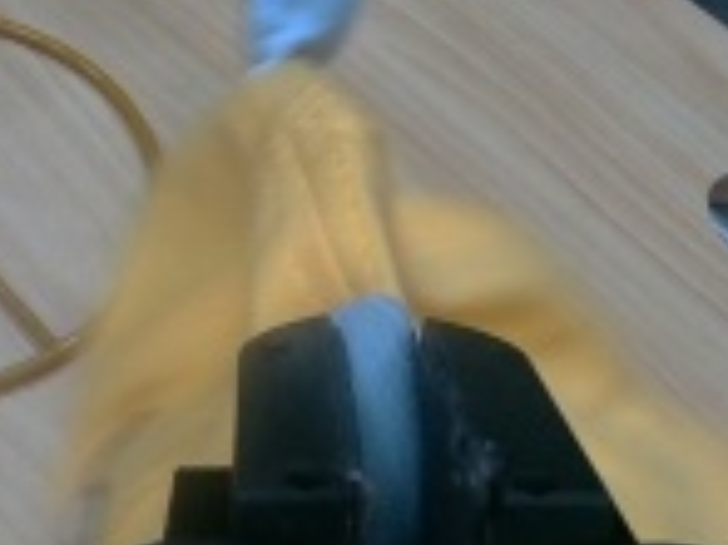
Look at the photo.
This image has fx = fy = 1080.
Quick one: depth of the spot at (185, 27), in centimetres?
I'd estimate 40.2 cm.
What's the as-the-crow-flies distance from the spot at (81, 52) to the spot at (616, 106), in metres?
Around 0.205 m, point to point.
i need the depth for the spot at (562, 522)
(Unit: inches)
About 3.0 in.
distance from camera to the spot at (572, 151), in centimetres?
Around 41.3 cm.
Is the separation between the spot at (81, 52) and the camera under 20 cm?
No.
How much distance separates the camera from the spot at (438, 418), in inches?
It's roughly 3.7 in from the lens.
